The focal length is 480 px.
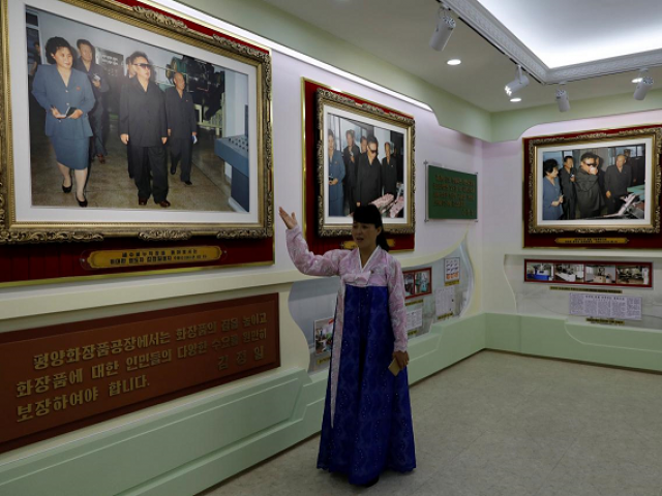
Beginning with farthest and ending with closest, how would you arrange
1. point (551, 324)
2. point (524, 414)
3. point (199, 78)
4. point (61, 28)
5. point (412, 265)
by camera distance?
1. point (551, 324)
2. point (412, 265)
3. point (524, 414)
4. point (199, 78)
5. point (61, 28)

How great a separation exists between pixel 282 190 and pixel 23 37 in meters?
1.82

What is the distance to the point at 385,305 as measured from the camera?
3023 mm

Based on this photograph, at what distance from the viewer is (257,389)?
3.30m

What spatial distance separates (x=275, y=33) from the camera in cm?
335

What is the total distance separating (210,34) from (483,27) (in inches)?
84.0

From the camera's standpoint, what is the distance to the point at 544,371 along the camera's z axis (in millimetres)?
5582

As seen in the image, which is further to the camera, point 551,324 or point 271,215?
point 551,324

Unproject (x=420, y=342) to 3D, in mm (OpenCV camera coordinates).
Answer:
(965, 1021, 5176)

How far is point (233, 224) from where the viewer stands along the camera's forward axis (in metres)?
3.14

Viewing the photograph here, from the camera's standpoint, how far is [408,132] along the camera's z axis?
496cm

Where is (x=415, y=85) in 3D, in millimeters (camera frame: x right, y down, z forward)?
(872, -1685, 4965)

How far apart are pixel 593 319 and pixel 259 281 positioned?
4.58m

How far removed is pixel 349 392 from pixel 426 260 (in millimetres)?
2669

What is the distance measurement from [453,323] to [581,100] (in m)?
3.13

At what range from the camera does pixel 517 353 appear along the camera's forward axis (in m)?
6.37

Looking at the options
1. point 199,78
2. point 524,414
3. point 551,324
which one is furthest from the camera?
point 551,324

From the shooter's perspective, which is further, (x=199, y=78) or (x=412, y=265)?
(x=412, y=265)

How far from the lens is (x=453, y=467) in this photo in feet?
10.9

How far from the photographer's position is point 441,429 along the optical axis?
13.1ft

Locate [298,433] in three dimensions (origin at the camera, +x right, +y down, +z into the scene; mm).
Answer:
(-246, 1404, 3629)

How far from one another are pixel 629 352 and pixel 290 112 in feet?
15.9

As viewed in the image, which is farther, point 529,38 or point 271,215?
point 529,38
